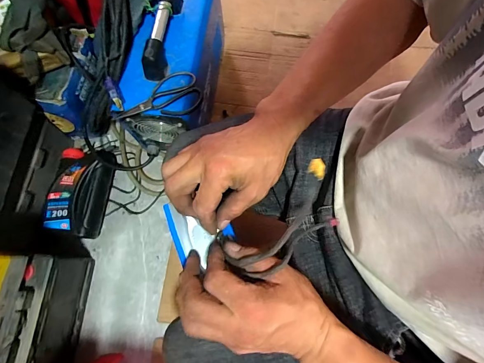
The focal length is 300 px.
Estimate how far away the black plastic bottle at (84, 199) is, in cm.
72.7
